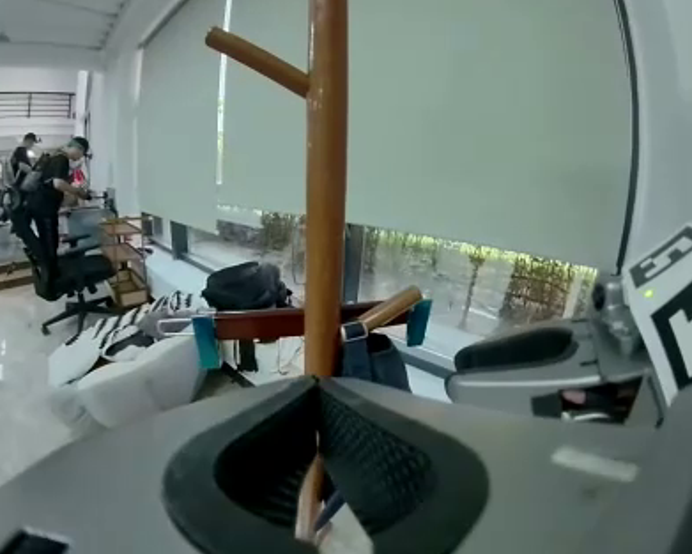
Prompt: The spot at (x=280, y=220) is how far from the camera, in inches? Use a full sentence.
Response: The image puts the spot at (x=280, y=220) at a depth of 64.5 inches.

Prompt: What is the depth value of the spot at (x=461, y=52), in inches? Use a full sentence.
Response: The spot at (x=461, y=52) has a depth from the camera of 24.5 inches.

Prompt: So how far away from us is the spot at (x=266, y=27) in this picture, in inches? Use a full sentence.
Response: The distance from the camera to the spot at (x=266, y=27) is 37.1 inches.

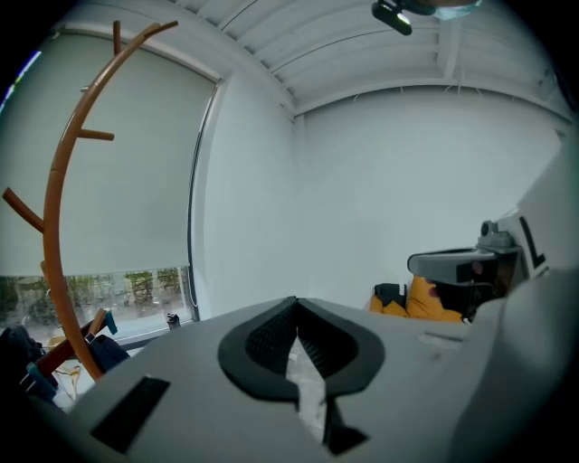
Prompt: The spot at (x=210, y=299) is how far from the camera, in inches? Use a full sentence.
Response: The image puts the spot at (x=210, y=299) at a depth of 28.1 inches.

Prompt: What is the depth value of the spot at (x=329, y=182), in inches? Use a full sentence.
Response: The spot at (x=329, y=182) has a depth from the camera of 56.6 inches.

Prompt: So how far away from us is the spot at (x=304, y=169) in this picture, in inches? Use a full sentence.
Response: The distance from the camera to the spot at (x=304, y=169) is 62.1 inches.

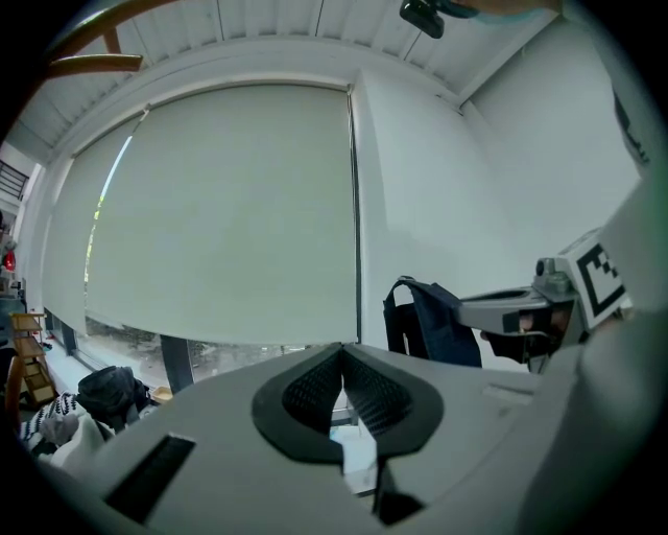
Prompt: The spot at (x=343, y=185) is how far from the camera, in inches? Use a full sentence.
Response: The image puts the spot at (x=343, y=185) at a depth of 27.9 inches.

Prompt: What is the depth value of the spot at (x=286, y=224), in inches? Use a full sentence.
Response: The spot at (x=286, y=224) has a depth from the camera of 24.7 inches.

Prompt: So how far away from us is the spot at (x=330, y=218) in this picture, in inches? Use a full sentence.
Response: The distance from the camera to the spot at (x=330, y=218) is 26.5 inches.

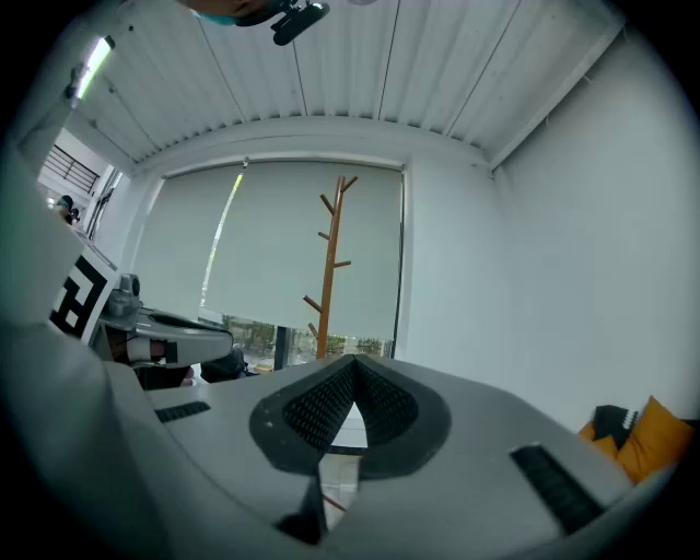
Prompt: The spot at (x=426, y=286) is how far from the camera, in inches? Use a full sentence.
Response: The image puts the spot at (x=426, y=286) at a depth of 44.8 inches.

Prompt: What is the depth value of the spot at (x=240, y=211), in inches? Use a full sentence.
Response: The spot at (x=240, y=211) has a depth from the camera of 54.9 inches.

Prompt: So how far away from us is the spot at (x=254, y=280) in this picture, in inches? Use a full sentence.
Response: The distance from the camera to the spot at (x=254, y=280) is 51.0 inches.

